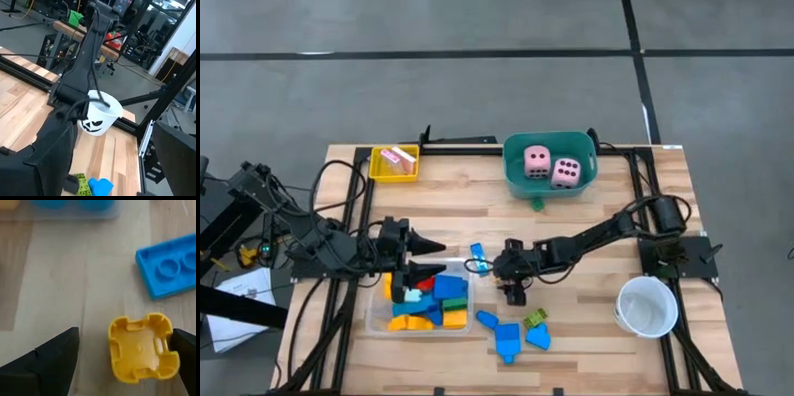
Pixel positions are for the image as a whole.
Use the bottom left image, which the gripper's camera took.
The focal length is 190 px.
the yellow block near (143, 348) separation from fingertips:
0.5 in
